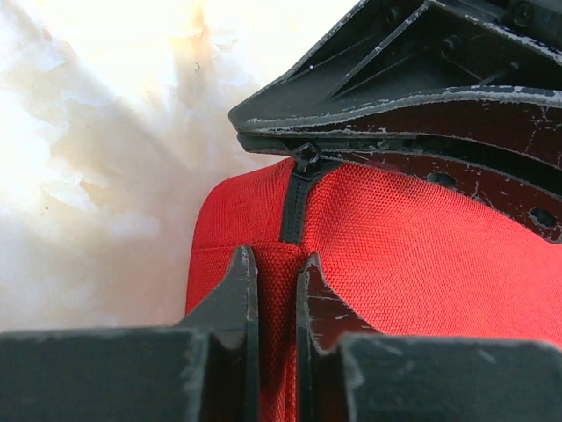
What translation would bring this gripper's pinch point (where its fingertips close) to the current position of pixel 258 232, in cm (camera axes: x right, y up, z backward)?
(-0.8, 1.1, 0.5)

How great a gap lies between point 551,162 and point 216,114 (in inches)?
6.58

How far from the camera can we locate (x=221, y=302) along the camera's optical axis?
0.09 metres

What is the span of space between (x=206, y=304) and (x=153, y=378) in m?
0.06

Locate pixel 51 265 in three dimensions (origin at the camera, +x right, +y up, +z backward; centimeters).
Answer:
(-9.6, -2.3, -15.7)

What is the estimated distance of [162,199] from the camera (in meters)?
0.19

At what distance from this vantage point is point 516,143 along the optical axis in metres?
0.11

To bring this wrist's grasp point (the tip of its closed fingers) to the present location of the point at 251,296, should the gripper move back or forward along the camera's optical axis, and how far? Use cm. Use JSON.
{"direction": "back", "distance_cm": 5.3}

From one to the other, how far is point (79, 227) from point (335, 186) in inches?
4.43

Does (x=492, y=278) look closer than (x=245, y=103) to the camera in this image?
No

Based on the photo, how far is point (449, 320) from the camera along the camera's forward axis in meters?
0.18

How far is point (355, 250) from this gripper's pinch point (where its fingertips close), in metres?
0.03

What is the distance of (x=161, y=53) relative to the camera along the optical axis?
0.20 m

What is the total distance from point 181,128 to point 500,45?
151 mm

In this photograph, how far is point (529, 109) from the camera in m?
0.10

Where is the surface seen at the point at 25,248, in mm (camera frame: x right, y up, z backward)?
(-103, -15, -151)

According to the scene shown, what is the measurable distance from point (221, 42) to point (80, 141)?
0.11m

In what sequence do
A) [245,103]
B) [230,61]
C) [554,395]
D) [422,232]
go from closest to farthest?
[554,395] → [245,103] → [422,232] → [230,61]

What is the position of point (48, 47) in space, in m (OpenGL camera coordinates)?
(-0.102, 0.072, -0.165)

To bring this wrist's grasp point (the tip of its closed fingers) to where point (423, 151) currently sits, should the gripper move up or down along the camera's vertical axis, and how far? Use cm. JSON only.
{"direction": "up", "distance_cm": 3.9}

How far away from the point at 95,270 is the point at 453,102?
6.15 inches

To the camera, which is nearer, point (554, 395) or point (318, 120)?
point (554, 395)

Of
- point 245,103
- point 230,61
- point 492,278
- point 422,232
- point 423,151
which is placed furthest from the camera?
point 230,61

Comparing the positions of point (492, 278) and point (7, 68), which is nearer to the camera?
point (7, 68)

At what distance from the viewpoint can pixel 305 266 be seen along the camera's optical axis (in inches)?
4.85

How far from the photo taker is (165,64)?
0.20 meters

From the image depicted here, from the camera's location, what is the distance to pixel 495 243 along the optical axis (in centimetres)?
20.4
